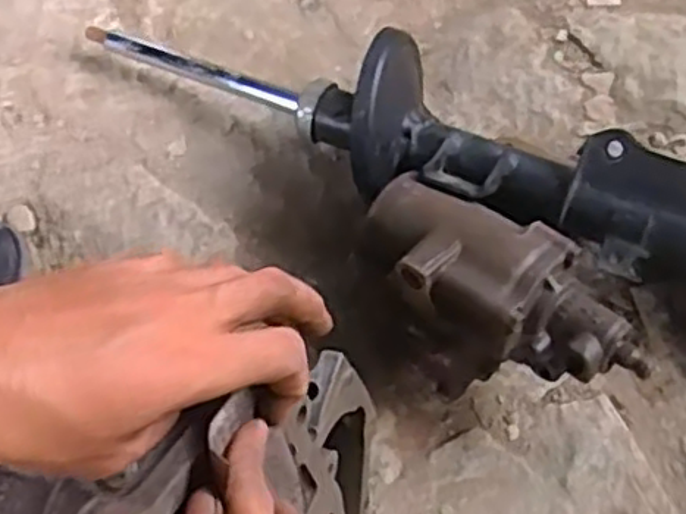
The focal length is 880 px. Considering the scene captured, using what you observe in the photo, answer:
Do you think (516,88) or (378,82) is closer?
(378,82)

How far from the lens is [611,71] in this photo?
2.891 feet

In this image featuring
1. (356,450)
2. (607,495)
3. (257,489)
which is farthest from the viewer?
(607,495)

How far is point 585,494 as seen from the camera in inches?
27.33

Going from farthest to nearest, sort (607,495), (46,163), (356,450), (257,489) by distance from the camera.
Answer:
(46,163), (607,495), (356,450), (257,489)

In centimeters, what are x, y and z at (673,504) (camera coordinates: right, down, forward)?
(26.4, 19.8, 70.1)

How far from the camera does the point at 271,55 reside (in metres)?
0.903

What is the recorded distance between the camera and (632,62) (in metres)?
0.880

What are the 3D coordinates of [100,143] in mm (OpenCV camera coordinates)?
(-233, -110, 851)

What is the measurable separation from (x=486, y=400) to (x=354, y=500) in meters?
0.150

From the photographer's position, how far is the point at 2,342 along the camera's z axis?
0.281 metres

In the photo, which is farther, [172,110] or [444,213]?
[172,110]

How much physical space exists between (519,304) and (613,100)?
0.350 m

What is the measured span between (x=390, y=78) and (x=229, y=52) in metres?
0.252

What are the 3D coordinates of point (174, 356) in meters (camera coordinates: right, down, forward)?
(-0.058, 0.034, 0.306)

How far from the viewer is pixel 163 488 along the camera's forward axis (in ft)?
0.993

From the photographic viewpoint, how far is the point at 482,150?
0.730 meters

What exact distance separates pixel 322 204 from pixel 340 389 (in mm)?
307

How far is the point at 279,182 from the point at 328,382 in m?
0.338

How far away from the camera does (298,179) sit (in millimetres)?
838

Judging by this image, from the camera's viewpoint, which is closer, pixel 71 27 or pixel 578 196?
pixel 578 196

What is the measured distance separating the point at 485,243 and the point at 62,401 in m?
0.420

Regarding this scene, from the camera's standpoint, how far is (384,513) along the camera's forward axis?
69.8 cm
